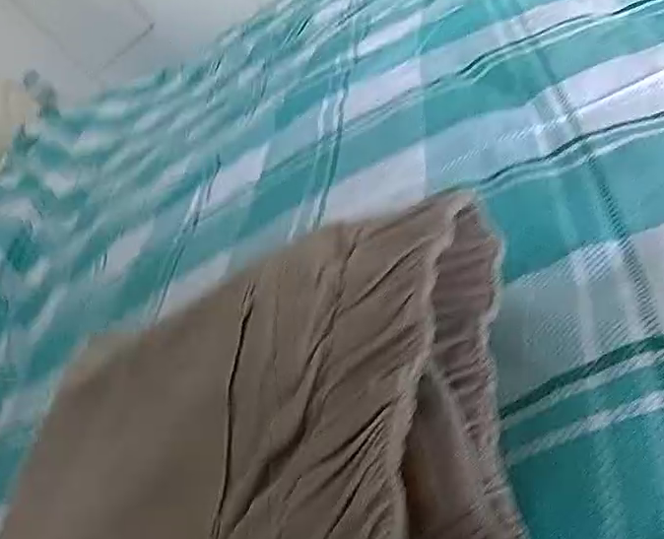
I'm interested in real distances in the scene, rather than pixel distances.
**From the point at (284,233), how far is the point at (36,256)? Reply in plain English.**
Measured point to point, the point at (284,233) and the point at (36,256) are 77.6 cm apart.

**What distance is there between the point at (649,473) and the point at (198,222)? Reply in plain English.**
The real-world distance between the point at (649,473) and the point at (198,222) is approximately 50.4 cm.

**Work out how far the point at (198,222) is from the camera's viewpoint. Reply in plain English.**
The range from the camera to the point at (198,222) is 58.4 cm.

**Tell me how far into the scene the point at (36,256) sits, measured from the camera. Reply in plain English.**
The point at (36,256) is at a depth of 102.9 cm.

